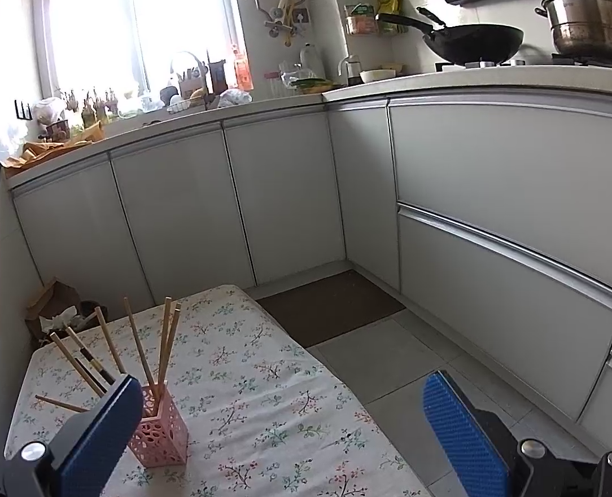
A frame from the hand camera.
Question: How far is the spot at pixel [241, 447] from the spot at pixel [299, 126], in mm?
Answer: Around 1089mm.

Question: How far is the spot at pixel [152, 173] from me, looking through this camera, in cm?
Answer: Around 107.2cm.

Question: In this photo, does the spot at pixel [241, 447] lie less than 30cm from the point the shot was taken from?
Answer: No.

